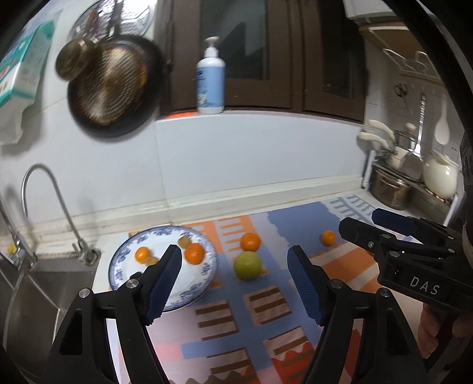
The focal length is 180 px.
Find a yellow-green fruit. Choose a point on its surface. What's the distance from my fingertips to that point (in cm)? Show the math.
Where the fingertips would meet: at (234, 248), depth: about 13.1 cm
Yellow-green fruit: at (248, 264), depth: about 27.7 cm
Forward = object depth - fingertip depth = 27.7 - 13.1 = 14.6 cm
Right of the fingertips: about 2.3 cm
Down from the fingertips: about 6.8 cm
Distance = sqrt(forward^2 + right^2 + down^2) = sqrt(14.6^2 + 2.3^2 + 6.8^2) = 16.3 cm
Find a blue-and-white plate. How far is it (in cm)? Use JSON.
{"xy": [194, 279], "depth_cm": 28.3}
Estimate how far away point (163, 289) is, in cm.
8.1
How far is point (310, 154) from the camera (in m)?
0.48
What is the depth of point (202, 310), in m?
0.24
